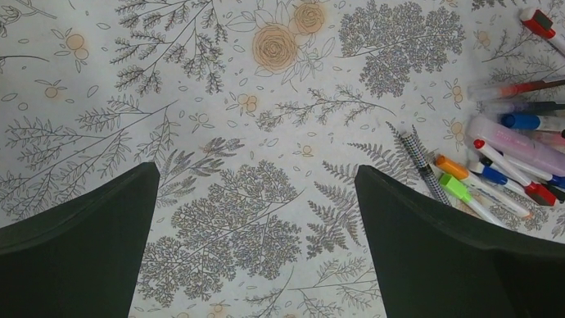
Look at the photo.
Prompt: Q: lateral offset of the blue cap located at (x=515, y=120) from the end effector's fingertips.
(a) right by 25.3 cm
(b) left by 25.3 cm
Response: a

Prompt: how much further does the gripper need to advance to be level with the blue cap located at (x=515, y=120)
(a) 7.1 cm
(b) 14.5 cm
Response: b

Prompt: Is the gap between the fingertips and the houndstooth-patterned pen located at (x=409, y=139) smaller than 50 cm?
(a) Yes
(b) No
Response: a

